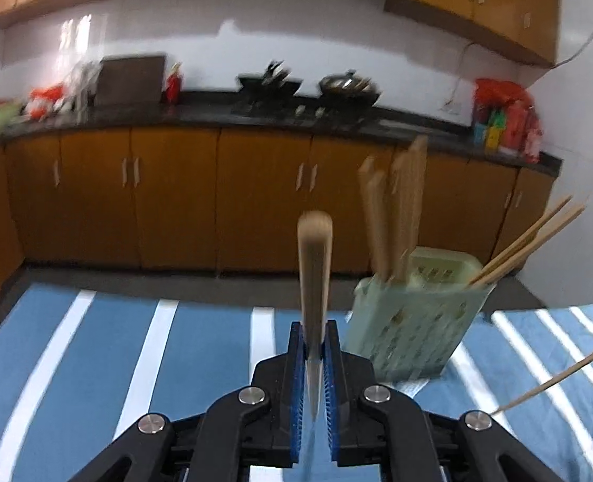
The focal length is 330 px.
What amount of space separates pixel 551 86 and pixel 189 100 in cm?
229.9

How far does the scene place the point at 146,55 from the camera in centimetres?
148.1

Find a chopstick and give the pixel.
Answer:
[314, 271]

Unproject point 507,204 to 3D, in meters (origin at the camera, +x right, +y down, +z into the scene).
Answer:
(1.206, -0.221, 1.582)

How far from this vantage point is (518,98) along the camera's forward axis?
62.17 inches

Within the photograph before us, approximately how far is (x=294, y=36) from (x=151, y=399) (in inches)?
73.05

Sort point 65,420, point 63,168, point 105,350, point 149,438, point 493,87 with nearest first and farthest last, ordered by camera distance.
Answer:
point 149,438
point 65,420
point 105,350
point 63,168
point 493,87

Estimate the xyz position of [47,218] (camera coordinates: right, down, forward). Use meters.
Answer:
(-1.260, -0.122, 1.284)

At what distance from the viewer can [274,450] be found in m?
0.06

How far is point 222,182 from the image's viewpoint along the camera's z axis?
4.433ft

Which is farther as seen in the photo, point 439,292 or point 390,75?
point 390,75

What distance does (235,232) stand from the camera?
1.47m

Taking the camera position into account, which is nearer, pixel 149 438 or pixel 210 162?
pixel 149 438

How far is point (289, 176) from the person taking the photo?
1380 mm

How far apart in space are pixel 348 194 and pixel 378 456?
4.697 ft

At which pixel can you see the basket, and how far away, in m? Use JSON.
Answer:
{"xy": [413, 324], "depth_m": 0.300}

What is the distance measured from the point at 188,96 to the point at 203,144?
2.013ft

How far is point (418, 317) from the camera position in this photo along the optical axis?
0.29m

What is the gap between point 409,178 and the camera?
194mm
